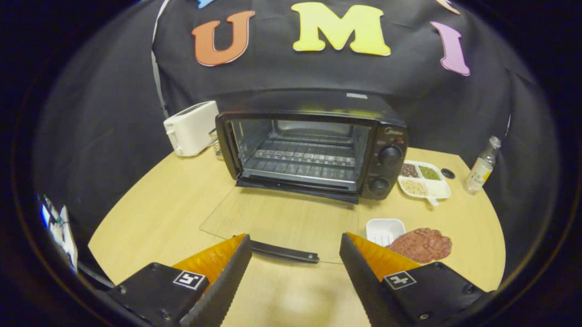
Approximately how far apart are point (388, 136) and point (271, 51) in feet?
1.882

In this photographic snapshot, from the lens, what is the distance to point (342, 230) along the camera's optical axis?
0.953 feet

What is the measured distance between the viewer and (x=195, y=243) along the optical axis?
10.62 inches

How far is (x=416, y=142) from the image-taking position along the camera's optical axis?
0.601 m

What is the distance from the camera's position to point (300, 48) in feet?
1.656

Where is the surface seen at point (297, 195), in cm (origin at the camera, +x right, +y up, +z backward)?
(1.4, -8.0, -37.6)

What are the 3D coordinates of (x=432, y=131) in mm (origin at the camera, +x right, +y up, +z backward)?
(591, 161, -547)

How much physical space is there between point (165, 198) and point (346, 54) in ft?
2.542

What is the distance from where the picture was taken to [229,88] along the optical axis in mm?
652

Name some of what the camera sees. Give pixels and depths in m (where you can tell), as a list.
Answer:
- black toaster oven (321, 152): 0.456 m
- wooden table (162, 215): 0.329 m
- small white dish (385, 230): 0.253 m
- clear bottle (482, 166)
- white toaster (190, 128): 0.508 m
- small dark cap (447, 173): 0.377 m

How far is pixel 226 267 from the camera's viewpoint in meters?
0.086

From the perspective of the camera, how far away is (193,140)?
0.531 meters

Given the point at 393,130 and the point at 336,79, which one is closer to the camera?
the point at 393,130

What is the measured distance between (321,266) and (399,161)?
23.5 centimetres

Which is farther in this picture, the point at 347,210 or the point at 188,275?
the point at 347,210

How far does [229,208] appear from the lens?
35.2 cm

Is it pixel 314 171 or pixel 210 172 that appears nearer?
pixel 314 171

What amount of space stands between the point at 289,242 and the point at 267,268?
0.222ft
